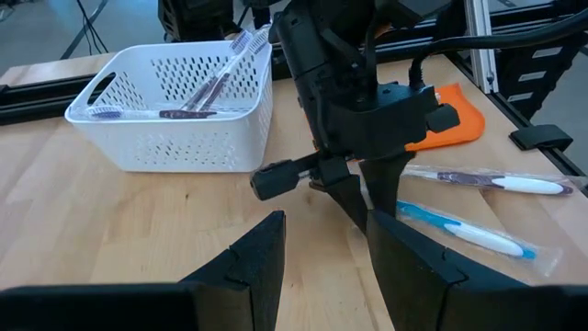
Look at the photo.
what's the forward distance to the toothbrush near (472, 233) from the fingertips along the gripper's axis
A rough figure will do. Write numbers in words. one hundred twenty-seven millimetres
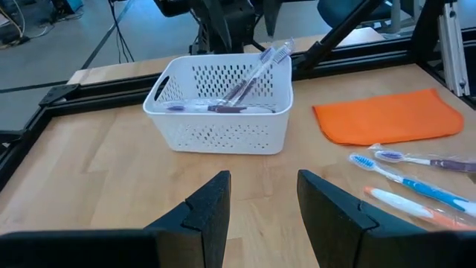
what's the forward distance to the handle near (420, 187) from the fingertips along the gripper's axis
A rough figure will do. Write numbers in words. one hundred forty-four millimetres
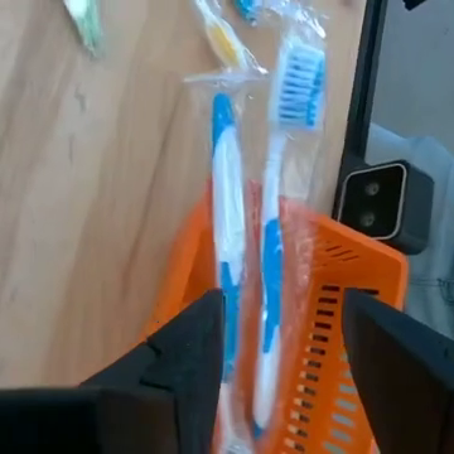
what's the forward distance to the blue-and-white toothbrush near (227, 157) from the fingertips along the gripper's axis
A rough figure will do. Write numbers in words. forty-five millimetres
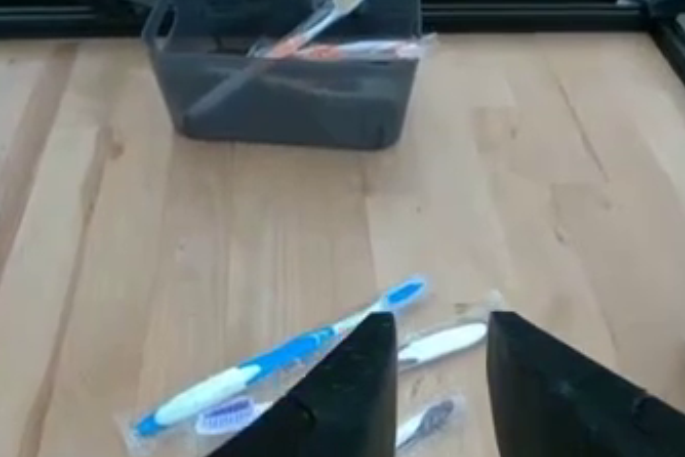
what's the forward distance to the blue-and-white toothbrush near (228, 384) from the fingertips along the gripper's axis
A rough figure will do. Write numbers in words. two hundred sixteen millimetres
